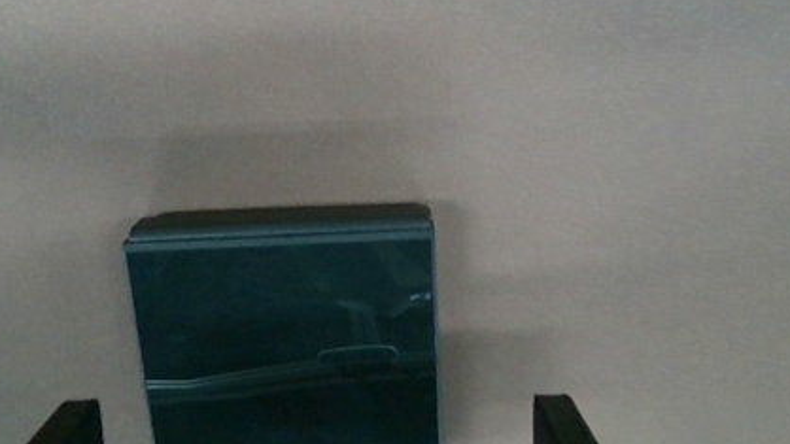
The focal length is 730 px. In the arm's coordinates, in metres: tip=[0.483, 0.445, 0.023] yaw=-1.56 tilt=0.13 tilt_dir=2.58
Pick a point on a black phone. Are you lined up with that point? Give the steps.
Black phone: pixel (284, 371)
Where the gripper would land: (323, 392)
Error right in the image: about -0.009 m
Error up in the image: about 0.005 m
Image right, in the arm's axes = (cos(yaw), sin(yaw)) = (cos(-1.56), sin(-1.56)) = (0.011, -1.000)
Image up, in the arm's axes = (-sin(yaw), cos(yaw)) = (1.000, 0.011)
Move = error right * image right + error up * image up = -0.009 * (0.011, -1.000) + 0.005 * (1.000, 0.011) = (0.005, 0.009) m
Goal = tip + move = (0.483, 0.445) + (0.005, 0.009) = (0.488, 0.454) m
Distance to move = sqrt(0.005^2 + 0.009^2) = 0.010 m
Lined up (within 0.02 m)? 0.010 < 0.02, so yes
